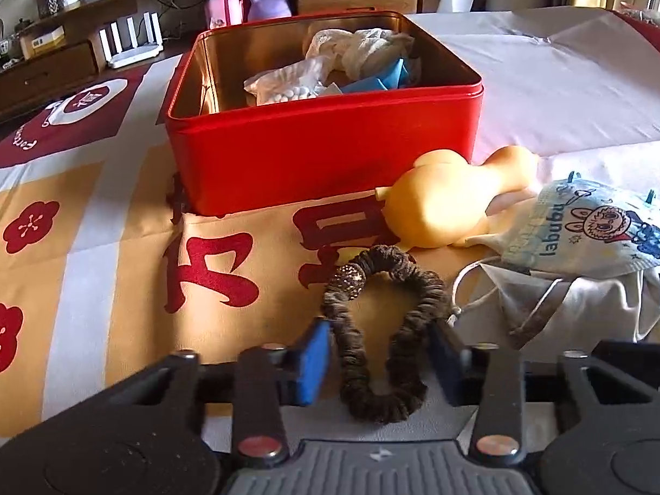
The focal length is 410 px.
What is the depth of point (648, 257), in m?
0.14
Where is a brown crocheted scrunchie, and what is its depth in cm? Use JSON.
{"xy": [366, 405], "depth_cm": 13.6}
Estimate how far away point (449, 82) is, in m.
0.26
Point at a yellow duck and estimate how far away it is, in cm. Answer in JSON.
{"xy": [435, 205], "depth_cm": 18.6}
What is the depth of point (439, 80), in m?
0.27
